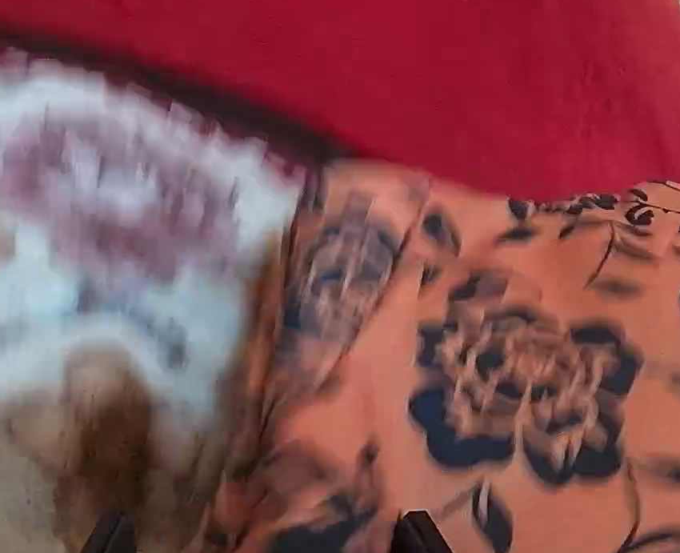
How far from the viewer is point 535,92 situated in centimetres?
44.1

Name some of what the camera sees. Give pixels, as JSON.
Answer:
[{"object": "orange floral garment", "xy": [542, 450]}]

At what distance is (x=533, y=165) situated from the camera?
17.50 inches

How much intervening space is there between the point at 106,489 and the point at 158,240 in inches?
4.67

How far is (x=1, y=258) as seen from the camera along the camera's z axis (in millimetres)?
148

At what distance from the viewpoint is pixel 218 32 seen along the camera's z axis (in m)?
0.38

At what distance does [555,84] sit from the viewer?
0.45 metres

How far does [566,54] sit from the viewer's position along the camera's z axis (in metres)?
0.45

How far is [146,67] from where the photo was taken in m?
0.38

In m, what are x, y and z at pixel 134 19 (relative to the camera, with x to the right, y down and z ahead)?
(-0.163, -0.236, 0.365)

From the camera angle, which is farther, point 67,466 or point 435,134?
point 435,134

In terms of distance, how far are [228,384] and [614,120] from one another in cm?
49.7

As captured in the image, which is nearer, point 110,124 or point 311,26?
point 110,124

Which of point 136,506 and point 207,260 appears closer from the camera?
point 136,506

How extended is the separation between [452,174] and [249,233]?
244 mm

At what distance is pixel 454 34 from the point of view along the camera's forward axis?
42.3 cm

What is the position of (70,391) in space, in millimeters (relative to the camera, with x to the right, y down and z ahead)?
(-83, 33, 133)

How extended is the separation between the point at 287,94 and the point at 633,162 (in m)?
0.37
